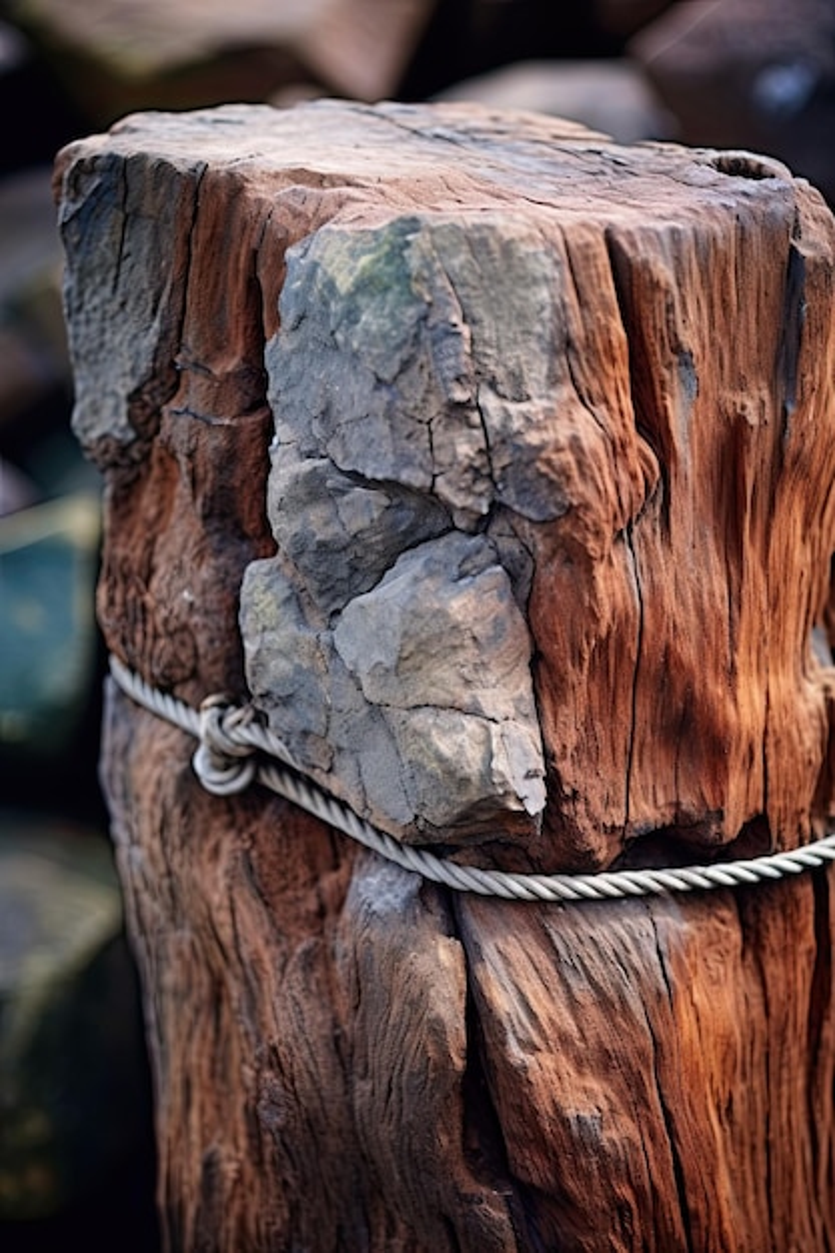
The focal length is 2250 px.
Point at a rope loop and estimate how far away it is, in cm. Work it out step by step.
Pixel: (223, 749)
Endpoints: (215, 695), (229, 795)
Size in the image = √((229 - 215)² + (795 - 695)²) = 101 px
Physical size ≈ 4.2 cm
Depth = focal length × physical size / size in the image = 2250 × 4.2 / 101 = 93.6 cm
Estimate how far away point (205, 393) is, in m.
0.913
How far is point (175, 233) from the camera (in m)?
0.909
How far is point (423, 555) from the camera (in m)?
0.827
